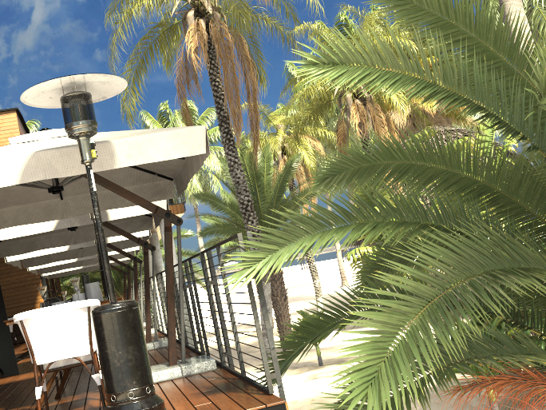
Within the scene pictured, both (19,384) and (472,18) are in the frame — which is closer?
(472,18)

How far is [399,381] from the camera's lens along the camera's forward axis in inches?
104

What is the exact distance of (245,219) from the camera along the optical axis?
64.9 ft

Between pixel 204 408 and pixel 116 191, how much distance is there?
2.54 metres

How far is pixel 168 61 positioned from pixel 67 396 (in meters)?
18.2

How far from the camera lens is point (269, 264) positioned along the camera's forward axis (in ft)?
13.7

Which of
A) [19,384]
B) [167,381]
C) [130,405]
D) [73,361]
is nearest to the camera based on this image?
[130,405]

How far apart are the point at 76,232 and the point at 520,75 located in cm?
750

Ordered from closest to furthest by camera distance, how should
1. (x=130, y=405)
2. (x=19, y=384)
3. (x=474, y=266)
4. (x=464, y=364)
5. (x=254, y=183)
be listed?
(x=474, y=266) → (x=464, y=364) → (x=130, y=405) → (x=19, y=384) → (x=254, y=183)

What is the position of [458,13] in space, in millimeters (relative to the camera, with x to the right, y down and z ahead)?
(1220, -1264, 4765)

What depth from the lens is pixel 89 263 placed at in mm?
16987

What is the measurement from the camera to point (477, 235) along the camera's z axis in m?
3.37

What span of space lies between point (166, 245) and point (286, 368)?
77.4 inches

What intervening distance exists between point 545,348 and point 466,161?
53.5 inches

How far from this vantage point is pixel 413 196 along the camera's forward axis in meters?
4.39

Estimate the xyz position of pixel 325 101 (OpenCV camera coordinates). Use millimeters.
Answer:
(1634, -3243, 22458)

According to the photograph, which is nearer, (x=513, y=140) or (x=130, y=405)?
(x=130, y=405)

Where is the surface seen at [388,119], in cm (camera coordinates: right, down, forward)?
(356, -265, 2223)

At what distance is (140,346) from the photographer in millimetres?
4375

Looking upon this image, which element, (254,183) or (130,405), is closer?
(130,405)

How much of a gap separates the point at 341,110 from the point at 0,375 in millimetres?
15002

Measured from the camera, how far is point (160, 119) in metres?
52.2

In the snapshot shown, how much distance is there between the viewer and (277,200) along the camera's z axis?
21.0 m
